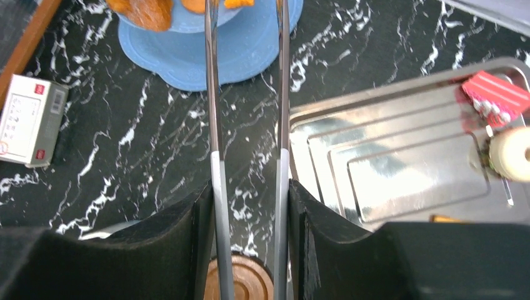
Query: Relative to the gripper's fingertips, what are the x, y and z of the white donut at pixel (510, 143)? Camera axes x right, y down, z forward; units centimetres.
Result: (30.9, -2.9, 17.9)
